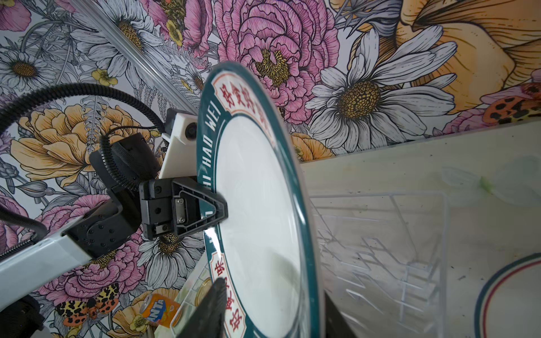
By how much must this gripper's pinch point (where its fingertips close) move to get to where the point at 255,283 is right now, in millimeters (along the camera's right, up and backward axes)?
(-6, -26, -54)

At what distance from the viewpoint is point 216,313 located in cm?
6.9

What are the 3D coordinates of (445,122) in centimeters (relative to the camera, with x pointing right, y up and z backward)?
(36.6, 10.8, -38.3)

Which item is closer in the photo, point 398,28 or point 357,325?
point 357,325

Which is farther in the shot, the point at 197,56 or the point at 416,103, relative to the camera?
the point at 197,56

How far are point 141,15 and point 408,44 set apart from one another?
0.737 m

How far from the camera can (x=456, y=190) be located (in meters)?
0.309

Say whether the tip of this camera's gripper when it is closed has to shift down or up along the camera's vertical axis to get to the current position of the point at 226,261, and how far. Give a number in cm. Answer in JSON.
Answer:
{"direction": "down", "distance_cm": 2.7}

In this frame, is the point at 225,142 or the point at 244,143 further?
the point at 225,142

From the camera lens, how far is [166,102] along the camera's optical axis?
0.806 m

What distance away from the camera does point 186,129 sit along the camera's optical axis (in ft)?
0.738

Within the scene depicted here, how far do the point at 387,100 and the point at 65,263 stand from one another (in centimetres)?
62.5

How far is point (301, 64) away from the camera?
44.5 cm

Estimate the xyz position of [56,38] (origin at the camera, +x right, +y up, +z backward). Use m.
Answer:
(-0.680, 0.432, -0.621)

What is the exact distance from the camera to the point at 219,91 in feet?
0.475

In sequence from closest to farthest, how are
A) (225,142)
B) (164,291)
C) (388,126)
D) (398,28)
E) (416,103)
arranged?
(225,142) → (398,28) → (416,103) → (388,126) → (164,291)

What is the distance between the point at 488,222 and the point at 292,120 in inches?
18.15

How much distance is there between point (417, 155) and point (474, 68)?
0.152m

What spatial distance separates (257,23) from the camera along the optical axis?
0.430 meters

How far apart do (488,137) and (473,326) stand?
28.9 cm

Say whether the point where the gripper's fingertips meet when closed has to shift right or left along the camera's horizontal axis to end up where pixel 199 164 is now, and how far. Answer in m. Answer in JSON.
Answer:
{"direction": "left", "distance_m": 0.076}

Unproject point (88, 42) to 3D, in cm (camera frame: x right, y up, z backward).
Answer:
(-61.9, 45.1, -66.6)

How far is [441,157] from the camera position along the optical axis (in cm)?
35.9

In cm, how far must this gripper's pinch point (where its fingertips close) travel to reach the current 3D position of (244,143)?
8.8

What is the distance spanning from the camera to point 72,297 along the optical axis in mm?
608

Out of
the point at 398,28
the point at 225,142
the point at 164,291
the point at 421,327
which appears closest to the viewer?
the point at 225,142

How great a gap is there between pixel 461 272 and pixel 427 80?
0.302 metres
